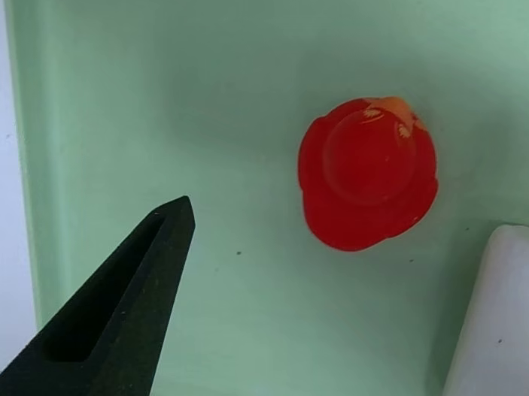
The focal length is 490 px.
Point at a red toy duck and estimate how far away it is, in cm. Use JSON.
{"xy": [366, 155], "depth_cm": 13.9}
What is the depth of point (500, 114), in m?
0.166
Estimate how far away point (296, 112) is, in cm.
18.1
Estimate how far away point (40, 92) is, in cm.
20.2
